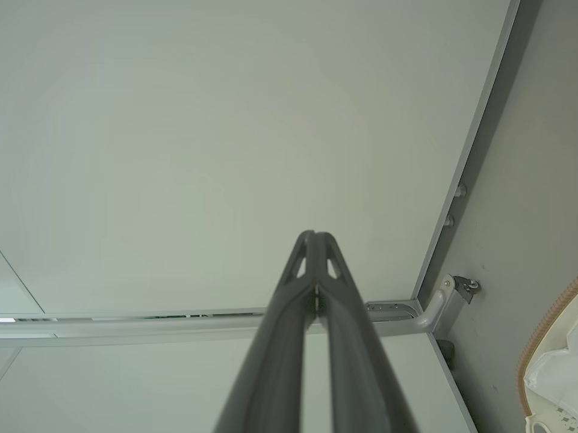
Q1. Find the distance between the spot at (x=418, y=35) and the camera. I need it in mm.
A1. 521 millimeters

Q2. Figure out the depth difference between the spot at (x=392, y=173) and the closer spot at (x=116, y=53)
I need it in mm.
A2. 155 millimeters

Q3. How much distance lies between the spot at (x=392, y=173) and the spot at (x=470, y=280), point to point, in mm?
A3. 340 millimeters

Q4. Please tell me the depth of the spot at (x=470, y=280) as seen from the camera. I need it in mm.
A4. 711 millimeters

Q5. Guess how far the spot at (x=566, y=285) is from the lens. I need it in mm.
A5. 474 millimeters

Q6. Along the viewing direction, how far away is the spot at (x=11, y=93), in mm?
A6. 547 millimeters

